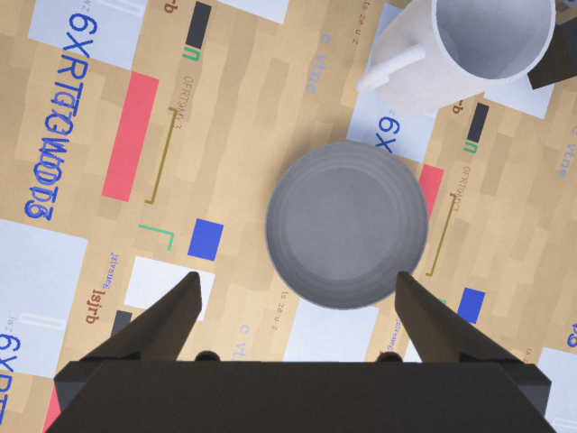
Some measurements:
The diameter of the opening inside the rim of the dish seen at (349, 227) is 14.3 cm.
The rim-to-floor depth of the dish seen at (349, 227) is 2.1 cm.
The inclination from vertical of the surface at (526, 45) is 0°.
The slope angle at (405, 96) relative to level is 90°.
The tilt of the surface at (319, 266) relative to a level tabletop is 0°.
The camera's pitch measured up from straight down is 10°.
